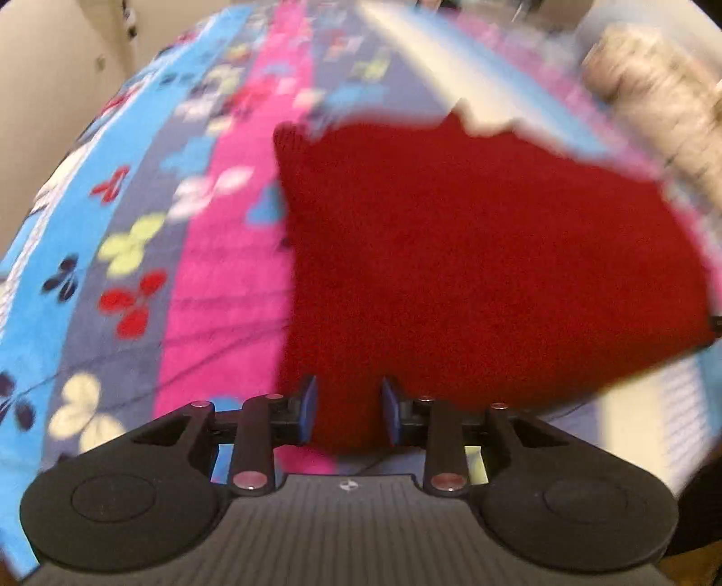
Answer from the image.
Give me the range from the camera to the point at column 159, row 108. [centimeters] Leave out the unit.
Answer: 39.9
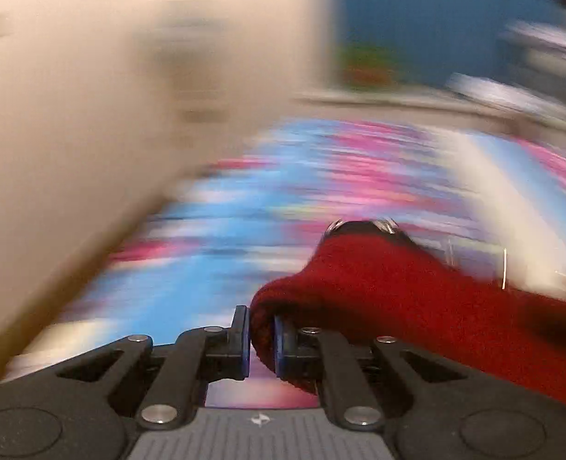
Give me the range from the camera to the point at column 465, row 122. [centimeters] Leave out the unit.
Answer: 114.8
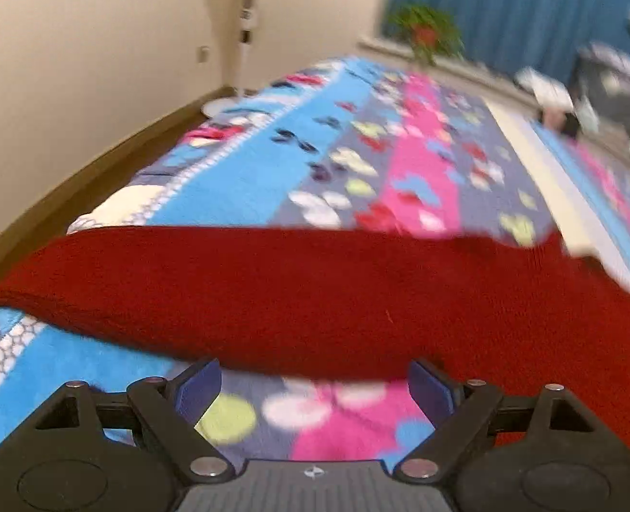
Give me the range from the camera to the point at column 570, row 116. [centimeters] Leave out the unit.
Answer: 147.8
